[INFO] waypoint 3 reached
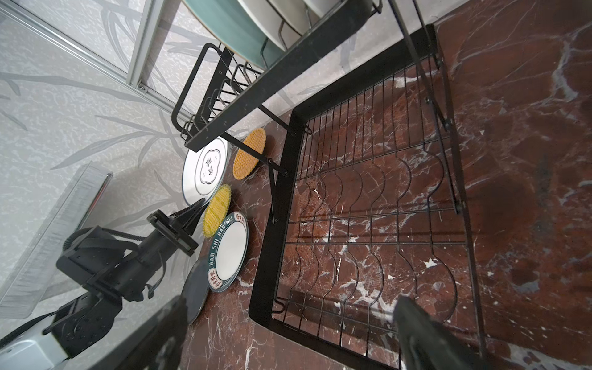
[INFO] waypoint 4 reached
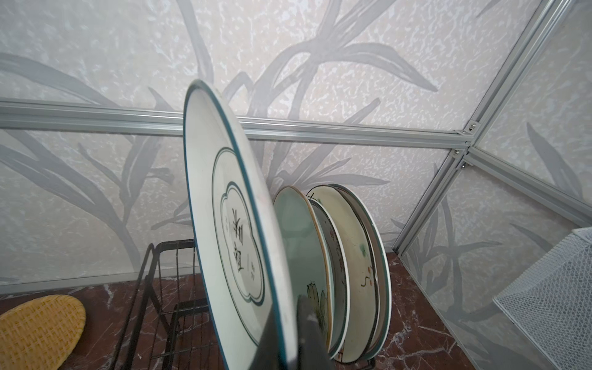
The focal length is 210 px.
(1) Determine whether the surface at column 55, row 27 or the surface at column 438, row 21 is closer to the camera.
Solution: surface at column 55, row 27
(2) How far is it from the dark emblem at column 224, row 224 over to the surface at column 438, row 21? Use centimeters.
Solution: 49
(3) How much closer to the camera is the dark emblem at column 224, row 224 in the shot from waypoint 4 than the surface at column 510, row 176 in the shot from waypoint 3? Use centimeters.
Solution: 4
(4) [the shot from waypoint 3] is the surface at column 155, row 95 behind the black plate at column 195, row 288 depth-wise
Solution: Yep.
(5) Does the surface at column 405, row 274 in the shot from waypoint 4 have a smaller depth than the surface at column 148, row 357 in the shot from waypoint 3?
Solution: Nope.
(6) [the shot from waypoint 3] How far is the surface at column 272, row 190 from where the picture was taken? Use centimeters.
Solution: 40
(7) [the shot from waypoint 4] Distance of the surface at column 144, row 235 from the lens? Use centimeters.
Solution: 50
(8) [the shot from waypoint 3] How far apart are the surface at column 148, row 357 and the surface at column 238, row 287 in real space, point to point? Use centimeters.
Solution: 48
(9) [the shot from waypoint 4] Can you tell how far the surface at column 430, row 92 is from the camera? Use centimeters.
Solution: 45
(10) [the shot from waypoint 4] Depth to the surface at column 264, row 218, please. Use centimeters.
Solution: 6
